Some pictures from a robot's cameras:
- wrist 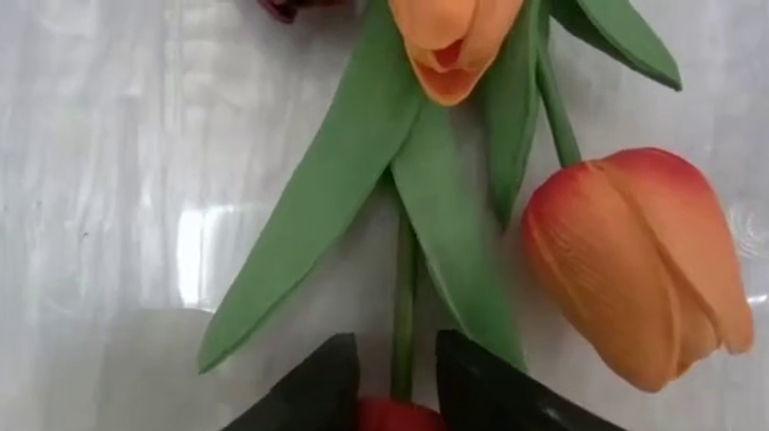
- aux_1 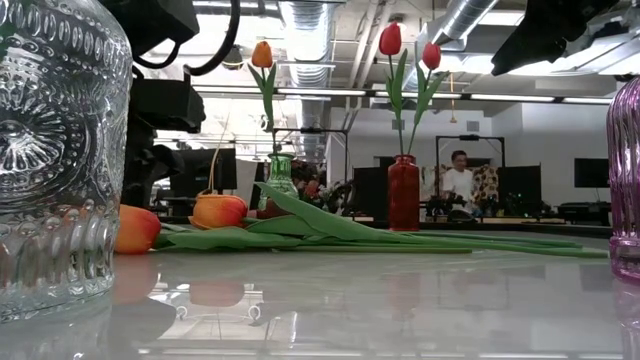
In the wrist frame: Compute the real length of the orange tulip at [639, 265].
4.4 centimetres.
